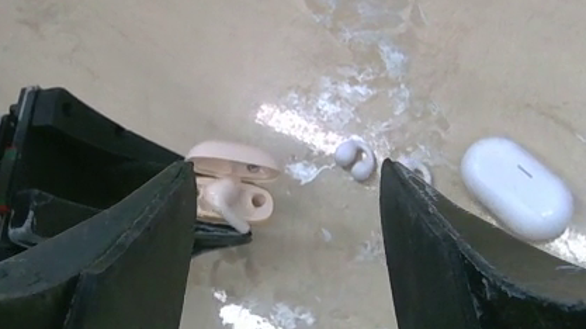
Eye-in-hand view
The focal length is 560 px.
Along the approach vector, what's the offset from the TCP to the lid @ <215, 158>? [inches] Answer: 3.1 inches
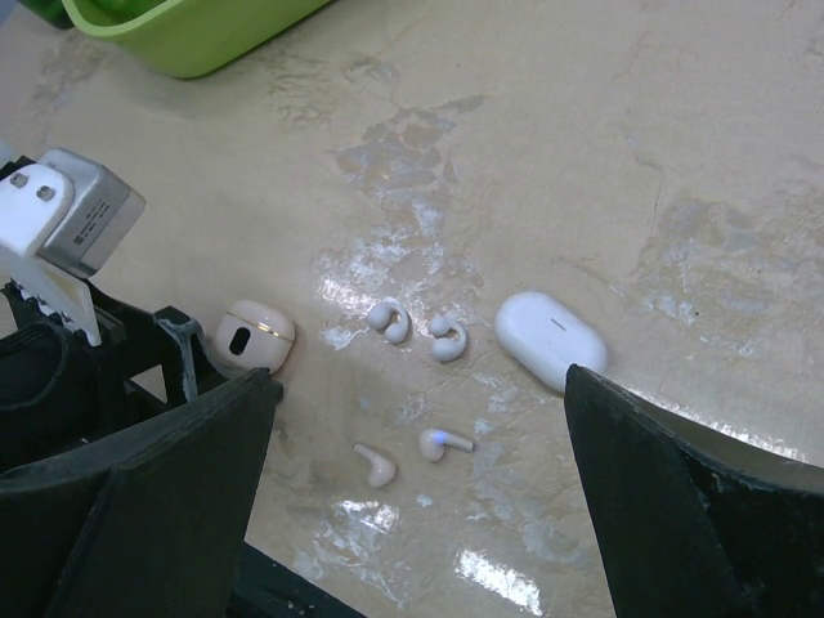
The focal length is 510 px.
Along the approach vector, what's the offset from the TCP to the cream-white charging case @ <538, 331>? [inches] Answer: 3.5 inches
